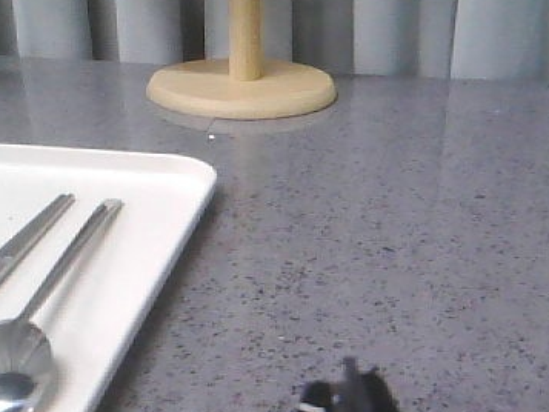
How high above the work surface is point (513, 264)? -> 0.0 centimetres.
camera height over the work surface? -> 16.2 centimetres.
